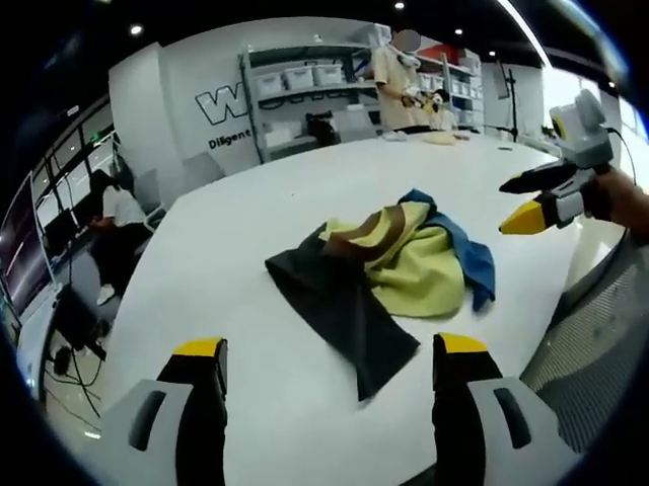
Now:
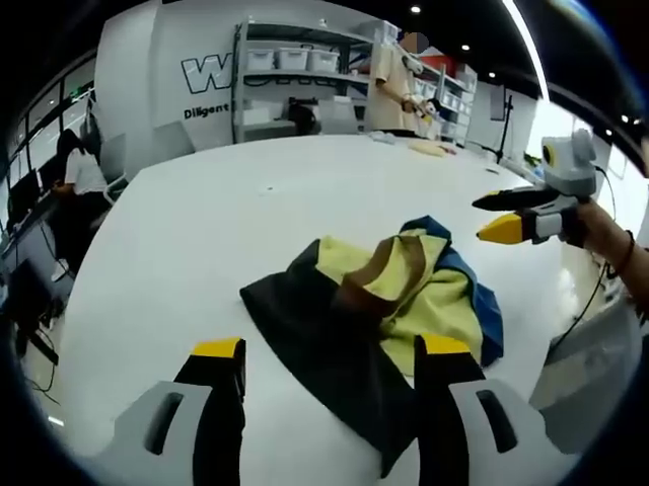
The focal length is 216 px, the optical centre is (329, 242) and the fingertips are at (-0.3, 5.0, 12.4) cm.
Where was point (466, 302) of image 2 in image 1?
[451, 252]
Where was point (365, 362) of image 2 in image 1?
[355, 301]
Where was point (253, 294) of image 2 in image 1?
[274, 263]
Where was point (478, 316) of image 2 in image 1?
[461, 262]
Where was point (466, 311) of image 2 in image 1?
[449, 258]
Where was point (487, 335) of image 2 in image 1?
[474, 280]
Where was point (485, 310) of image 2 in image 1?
[474, 259]
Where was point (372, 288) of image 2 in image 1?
[357, 241]
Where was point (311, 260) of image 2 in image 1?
[317, 235]
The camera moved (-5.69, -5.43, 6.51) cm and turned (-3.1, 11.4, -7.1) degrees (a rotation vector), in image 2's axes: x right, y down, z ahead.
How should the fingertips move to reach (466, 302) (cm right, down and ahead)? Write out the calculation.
Match in image 1: (451, 252)
Lens distortion: too large to triangulate
Estimated depth ≈ 20.7 cm
Right of the camera ≈ 16.1 cm
Down from the camera ≈ 6.9 cm
Offset = (right, down, depth) - fingertips = (16.1, 6.9, 20.7) - (-0.3, 5.0, 12.4) = (16.4, 1.9, 8.3) cm
Between the fingers? no
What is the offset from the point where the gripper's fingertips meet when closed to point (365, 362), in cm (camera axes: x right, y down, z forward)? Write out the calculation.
Match in image 1: (355, 301)
Lens distortion: too large to triangulate
Estimated depth ≈ 16.6 cm
Right of the camera ≈ 3.2 cm
Down from the camera ≈ 10.6 cm
Offset = (right, down, depth) - fingertips = (3.2, 10.6, 16.6) - (-0.3, 5.0, 12.4) = (3.5, 5.6, 4.2) cm
Between the fingers? no
